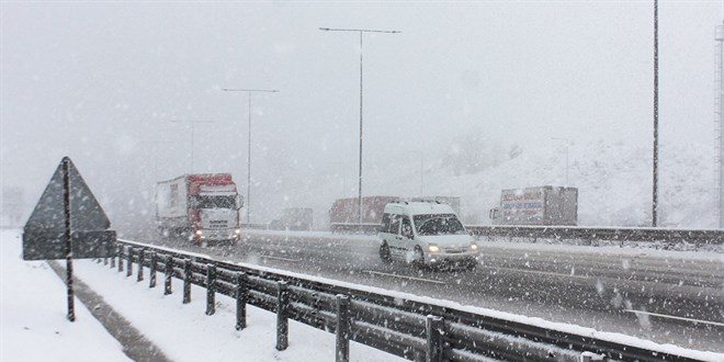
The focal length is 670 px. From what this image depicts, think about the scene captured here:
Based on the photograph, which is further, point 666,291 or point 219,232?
point 219,232

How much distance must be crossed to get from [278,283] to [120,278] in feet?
39.5

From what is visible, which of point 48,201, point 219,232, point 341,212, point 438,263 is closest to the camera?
point 48,201

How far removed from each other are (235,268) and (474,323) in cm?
642

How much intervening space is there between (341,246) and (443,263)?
14.8 m

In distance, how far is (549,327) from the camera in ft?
16.0

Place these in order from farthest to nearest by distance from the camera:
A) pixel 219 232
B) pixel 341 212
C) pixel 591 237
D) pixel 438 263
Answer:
pixel 341 212 > pixel 219 232 > pixel 591 237 > pixel 438 263

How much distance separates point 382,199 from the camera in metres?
60.1

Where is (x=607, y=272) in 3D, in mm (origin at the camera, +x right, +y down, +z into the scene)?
(6634, 2479, 18078)

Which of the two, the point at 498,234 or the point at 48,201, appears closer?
the point at 48,201

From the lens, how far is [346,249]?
30000 mm

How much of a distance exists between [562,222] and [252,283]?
121ft

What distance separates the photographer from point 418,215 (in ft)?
66.7

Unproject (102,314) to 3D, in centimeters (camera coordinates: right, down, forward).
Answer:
(-506, 260, 1302)

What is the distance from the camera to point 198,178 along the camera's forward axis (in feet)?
118

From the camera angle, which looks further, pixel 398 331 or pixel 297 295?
pixel 297 295

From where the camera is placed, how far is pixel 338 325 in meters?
7.57

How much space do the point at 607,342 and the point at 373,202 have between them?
183ft

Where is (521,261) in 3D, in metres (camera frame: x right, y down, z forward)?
(5.27, 2.66, 22.05)

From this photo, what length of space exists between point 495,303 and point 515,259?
10.6 metres

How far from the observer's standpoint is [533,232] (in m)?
33.2

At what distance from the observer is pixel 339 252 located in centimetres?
2770

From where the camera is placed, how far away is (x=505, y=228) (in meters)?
35.2
